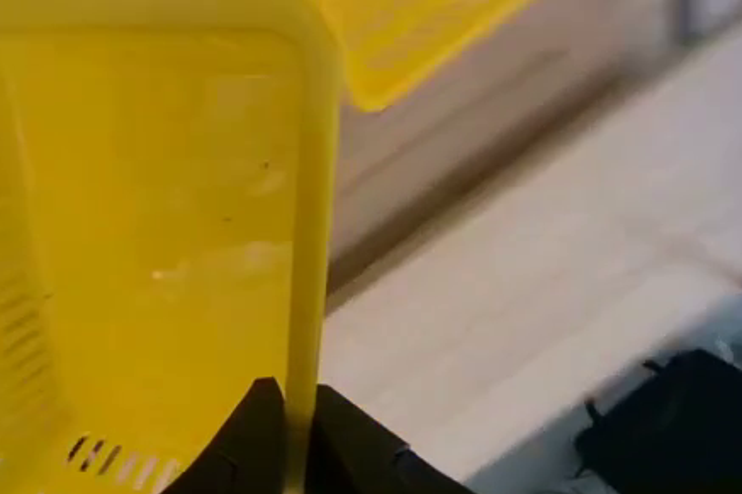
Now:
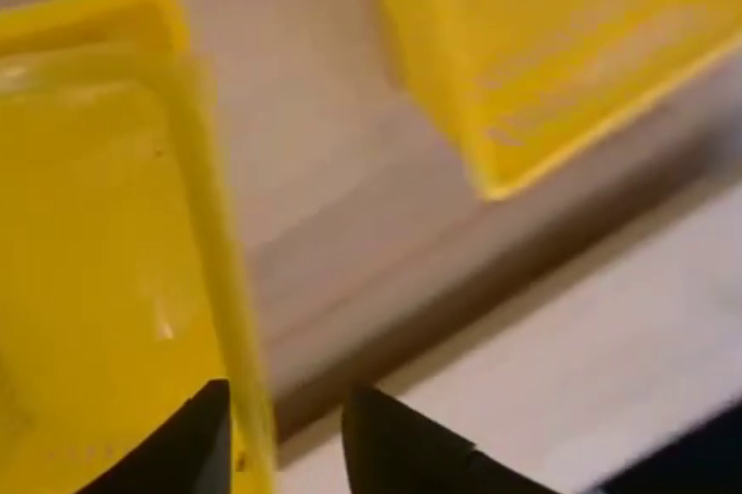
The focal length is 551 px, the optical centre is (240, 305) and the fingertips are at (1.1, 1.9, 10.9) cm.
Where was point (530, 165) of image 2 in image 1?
[396, 81]
